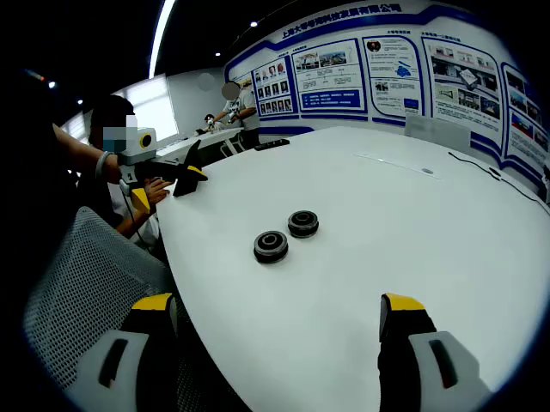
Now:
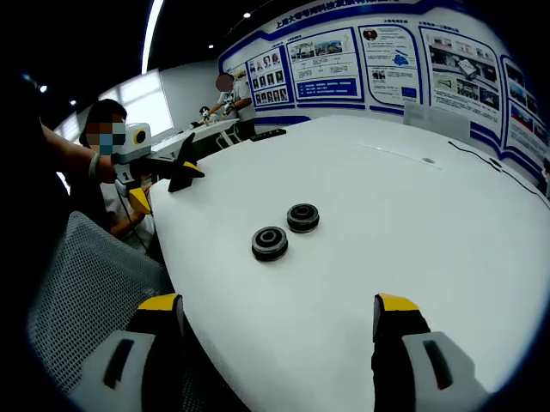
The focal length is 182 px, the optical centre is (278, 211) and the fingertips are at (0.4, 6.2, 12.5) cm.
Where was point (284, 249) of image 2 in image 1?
[284, 252]
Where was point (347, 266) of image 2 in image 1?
[345, 269]
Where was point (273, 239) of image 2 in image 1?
[274, 242]
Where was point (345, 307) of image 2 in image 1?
[344, 308]
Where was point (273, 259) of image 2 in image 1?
[274, 261]
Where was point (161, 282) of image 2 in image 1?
[165, 281]
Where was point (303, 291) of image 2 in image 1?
[302, 292]
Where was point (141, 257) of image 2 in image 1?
[145, 256]
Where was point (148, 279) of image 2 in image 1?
[151, 277]
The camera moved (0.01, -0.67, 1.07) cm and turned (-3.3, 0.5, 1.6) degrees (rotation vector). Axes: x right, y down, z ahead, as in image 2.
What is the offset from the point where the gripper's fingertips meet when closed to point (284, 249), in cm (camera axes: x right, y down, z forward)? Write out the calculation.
In image 1: (284, 252)
Lens distortion: small
Without the rotation = (284, 252) rotated by (3.3, -0.5, -1.6) degrees = (283, 241)
Shift in y = 241 - 249 = -8 px, too small to triangulate
Depth by eye ≈ 21.0 cm
Right of the camera = (x - centre x) * depth / focal length = (284 - 278) * 21.0 / 182 = 0.7 cm
Down from the camera = (y - centre y) * depth / focal length = (249 - 211) * 21.0 / 182 = 4.4 cm
Offset = (right, down, depth) - fingertips = (0.7, 4.4, 21.0) - (0.4, 6.2, 12.5) = (0.3, -1.8, 8.5) cm
Is that point where the fingertips would close? no
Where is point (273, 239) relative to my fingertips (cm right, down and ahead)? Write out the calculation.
In image 1: (274, 242)
Lens distortion: small
Without the rotation = (274, 242) rotated by (3.3, -0.5, -1.6) degrees = (273, 231)
Shift in y = 231 - 239 = -8 px, too small to triangulate
Depth by eye ≈ 20.6 cm
Right of the camera = (x - centre x) * depth / focal length = (273 - 278) * 20.6 / 182 = -0.6 cm
Down from the camera = (y - centre y) * depth / focal length = (239 - 211) * 20.6 / 182 = 3.2 cm
Offset = (right, down, depth) - fingertips = (-0.6, 3.2, 20.6) - (0.4, 6.2, 12.5) = (-1.0, -3.0, 8.1) cm
Is that point where the fingertips would close? no
